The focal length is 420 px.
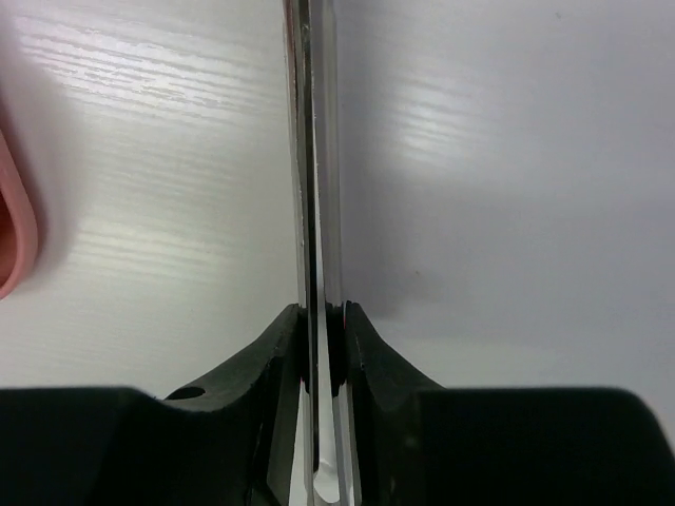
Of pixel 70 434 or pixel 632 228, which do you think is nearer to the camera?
pixel 70 434

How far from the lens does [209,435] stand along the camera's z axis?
0.153ft

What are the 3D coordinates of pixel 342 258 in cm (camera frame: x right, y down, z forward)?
(0.1, 0.1, 15.2)

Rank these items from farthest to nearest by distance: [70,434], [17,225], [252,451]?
[17,225] → [252,451] → [70,434]

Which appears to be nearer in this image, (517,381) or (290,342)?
(290,342)

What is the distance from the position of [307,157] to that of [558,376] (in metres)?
0.132

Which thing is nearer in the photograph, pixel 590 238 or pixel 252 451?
pixel 252 451

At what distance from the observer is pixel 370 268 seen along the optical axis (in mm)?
154

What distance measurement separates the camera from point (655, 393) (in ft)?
0.554

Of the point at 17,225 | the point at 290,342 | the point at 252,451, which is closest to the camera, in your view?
the point at 252,451

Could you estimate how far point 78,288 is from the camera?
161 millimetres

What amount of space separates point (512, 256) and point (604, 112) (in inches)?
2.14

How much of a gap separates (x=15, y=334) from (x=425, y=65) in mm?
190

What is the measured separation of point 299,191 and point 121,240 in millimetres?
69

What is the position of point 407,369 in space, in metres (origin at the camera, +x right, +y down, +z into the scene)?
(0.014, 0.024, 0.087)

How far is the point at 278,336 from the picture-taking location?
10.8 cm

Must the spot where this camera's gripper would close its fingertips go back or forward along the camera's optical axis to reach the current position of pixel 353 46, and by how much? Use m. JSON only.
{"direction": "back", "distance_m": 0.023}

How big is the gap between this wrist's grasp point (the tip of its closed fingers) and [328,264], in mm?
17

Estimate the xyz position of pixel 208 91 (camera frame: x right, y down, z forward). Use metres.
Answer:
(-0.042, -0.053, 0.133)

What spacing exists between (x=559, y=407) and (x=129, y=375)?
0.183 metres

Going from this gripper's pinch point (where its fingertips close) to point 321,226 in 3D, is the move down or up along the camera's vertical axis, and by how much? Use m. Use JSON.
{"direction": "up", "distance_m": 0.030}

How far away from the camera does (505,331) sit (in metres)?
0.161

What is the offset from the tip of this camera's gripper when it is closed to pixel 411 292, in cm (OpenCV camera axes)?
(3.2, -0.6, 0.7)

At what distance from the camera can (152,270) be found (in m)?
0.157

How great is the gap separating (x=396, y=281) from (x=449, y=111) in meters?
0.062

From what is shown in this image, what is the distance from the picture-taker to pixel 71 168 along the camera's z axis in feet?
0.471

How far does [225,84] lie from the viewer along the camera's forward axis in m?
0.132
